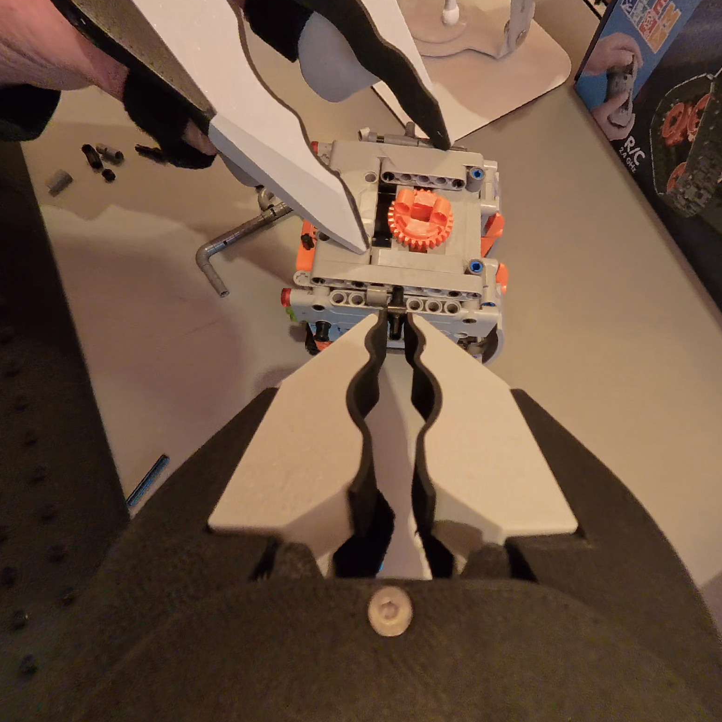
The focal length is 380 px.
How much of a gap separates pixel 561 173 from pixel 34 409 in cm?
39.3

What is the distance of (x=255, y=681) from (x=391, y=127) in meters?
0.345

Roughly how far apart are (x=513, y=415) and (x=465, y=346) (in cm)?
9.8

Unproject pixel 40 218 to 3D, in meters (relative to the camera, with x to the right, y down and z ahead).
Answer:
(-0.221, -0.101, 0.285)

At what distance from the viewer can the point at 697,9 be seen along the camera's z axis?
0.196m

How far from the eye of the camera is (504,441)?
0.253ft

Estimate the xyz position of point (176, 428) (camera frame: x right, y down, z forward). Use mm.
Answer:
(-112, 41, 248)

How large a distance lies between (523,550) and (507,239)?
10.24 inches

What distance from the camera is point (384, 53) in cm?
14.2

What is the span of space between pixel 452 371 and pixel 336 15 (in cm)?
14.4

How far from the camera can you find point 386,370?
252 millimetres

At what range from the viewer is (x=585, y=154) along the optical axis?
0.939 feet

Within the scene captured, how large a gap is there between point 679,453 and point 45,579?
14.59 inches

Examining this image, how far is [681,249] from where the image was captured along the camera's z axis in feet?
0.850

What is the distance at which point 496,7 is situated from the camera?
0.324 metres

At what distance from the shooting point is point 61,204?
0.293 meters

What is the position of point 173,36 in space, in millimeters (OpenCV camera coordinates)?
(-52, -94, 111)

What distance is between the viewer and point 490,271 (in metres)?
0.160
